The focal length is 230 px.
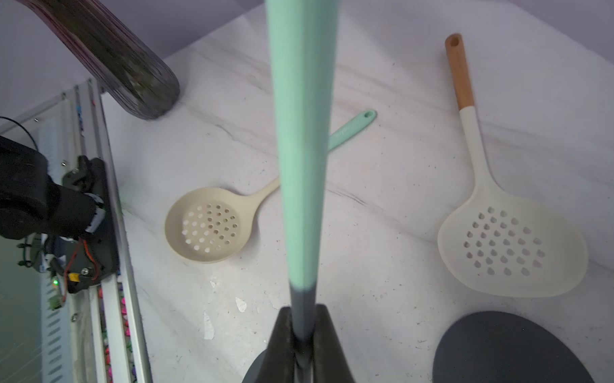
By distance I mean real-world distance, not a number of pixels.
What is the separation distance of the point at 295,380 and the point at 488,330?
256 millimetres

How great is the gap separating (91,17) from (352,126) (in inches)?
14.49

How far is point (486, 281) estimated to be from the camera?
22.6 centimetres

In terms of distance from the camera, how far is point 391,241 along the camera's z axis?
0.922ft

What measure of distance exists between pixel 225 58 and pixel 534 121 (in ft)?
1.645

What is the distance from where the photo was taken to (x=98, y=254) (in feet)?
1.050

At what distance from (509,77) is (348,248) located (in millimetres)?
330

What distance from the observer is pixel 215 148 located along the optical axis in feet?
1.197

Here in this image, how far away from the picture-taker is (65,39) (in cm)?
28.4

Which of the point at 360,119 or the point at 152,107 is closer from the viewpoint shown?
the point at 360,119

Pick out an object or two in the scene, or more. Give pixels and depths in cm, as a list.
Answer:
- mint handle (351, 129): 33.5 cm

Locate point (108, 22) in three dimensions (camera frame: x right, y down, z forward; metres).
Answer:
(-0.270, -0.215, 0.299)

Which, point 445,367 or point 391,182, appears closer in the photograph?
point 445,367

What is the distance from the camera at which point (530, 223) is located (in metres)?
0.238

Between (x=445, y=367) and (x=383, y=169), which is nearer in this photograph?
(x=445, y=367)

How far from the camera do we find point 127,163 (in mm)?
381

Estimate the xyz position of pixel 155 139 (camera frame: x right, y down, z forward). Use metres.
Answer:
(-0.266, -0.086, 0.390)

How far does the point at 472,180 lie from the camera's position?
294 millimetres
